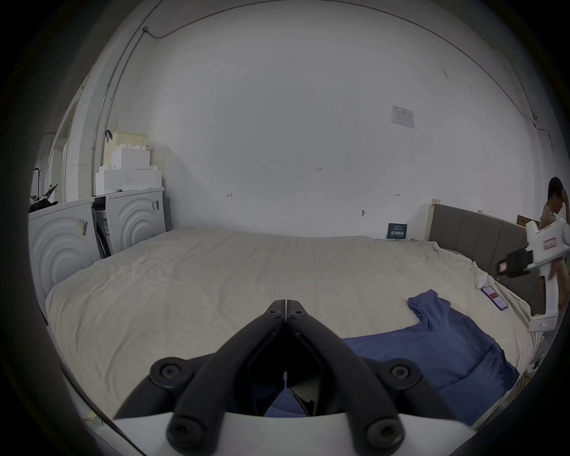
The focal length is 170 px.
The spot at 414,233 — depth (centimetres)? 109.2 centimetres
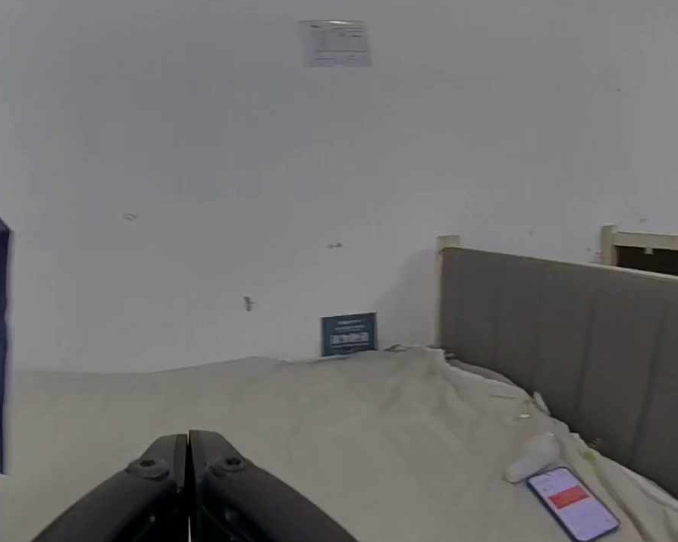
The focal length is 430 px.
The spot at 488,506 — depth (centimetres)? 56.5 centimetres
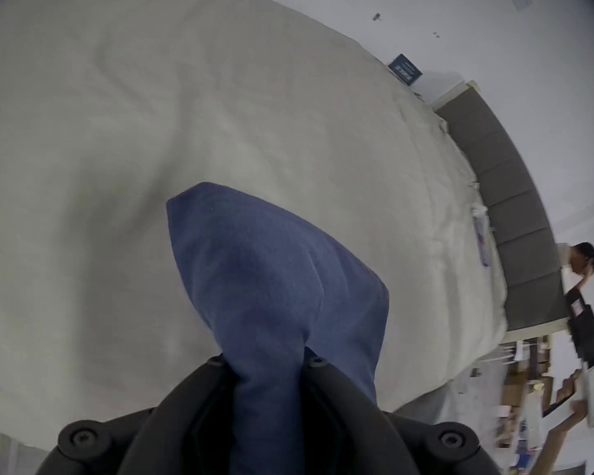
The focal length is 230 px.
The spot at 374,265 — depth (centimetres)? 28.8 centimetres
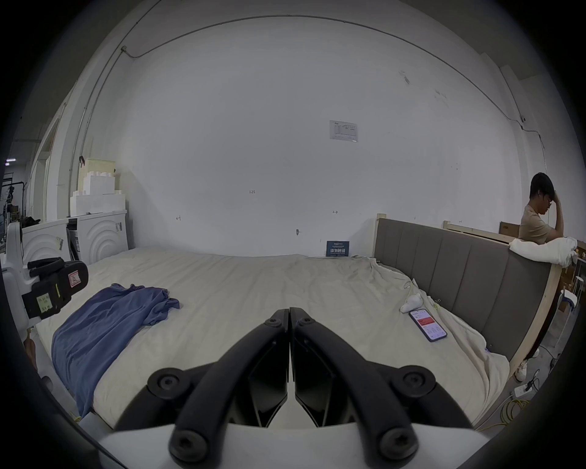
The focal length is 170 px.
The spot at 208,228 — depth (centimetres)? 124.4 centimetres
